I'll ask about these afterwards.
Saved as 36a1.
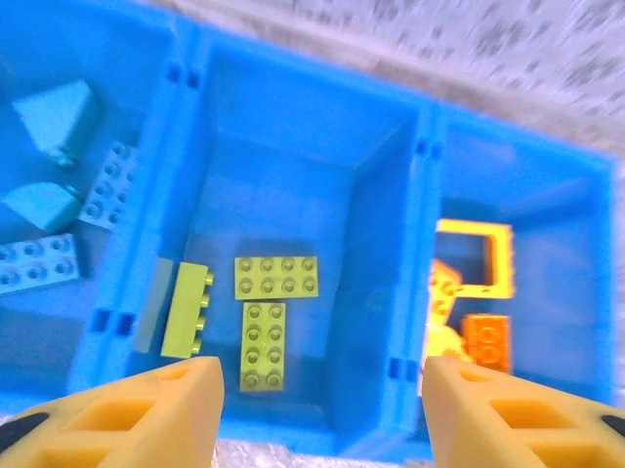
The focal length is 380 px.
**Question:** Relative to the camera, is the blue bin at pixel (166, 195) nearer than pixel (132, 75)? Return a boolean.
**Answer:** True

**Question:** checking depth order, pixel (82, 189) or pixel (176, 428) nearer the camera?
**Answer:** Pixel (176, 428)

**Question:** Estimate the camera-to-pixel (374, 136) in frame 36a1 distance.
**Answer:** About 28 centimetres

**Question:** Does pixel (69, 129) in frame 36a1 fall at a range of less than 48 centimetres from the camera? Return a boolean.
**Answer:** True

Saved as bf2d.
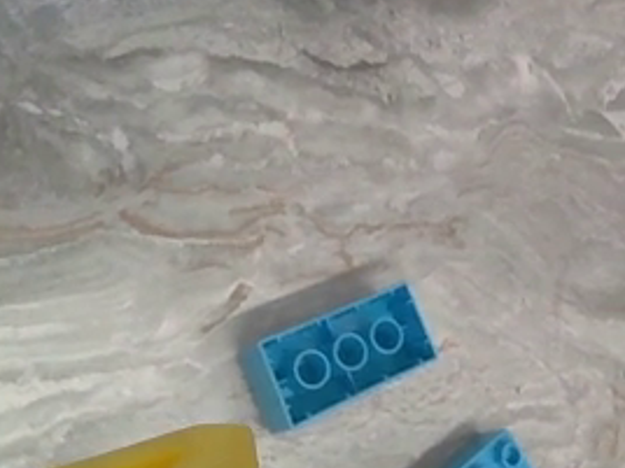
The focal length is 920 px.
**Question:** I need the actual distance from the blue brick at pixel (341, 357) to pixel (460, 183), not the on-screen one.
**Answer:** About 10 centimetres

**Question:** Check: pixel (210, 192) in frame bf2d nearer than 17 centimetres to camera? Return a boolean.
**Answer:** False

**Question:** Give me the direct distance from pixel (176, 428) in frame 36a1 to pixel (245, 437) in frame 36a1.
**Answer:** About 20 centimetres

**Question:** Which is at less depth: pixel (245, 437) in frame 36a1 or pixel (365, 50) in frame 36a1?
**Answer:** Pixel (245, 437) in frame 36a1

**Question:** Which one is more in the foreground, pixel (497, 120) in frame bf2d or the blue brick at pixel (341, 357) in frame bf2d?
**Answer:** The blue brick at pixel (341, 357) in frame bf2d

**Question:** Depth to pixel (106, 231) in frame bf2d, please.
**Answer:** About 33 centimetres

